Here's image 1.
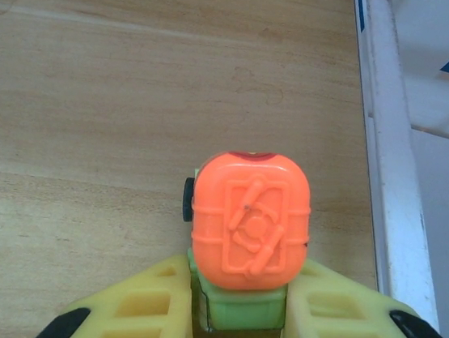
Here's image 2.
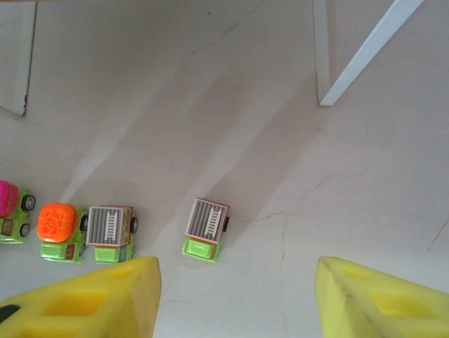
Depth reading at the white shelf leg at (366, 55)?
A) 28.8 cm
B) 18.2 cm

B)

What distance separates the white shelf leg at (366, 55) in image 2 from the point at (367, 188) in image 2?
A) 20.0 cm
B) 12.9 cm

B)

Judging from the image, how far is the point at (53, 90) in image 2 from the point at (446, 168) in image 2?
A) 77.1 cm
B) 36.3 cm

B)

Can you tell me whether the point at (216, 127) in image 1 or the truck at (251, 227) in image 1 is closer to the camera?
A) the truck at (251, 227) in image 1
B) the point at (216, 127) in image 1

A)

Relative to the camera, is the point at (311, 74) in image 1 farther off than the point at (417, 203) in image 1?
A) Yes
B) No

A)

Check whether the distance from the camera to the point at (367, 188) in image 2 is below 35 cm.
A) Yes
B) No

A)

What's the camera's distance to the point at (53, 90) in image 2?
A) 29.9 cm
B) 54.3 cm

A)

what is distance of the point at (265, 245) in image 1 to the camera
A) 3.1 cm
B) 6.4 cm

B)

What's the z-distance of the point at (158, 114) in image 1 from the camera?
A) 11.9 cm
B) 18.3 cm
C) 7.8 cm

A)

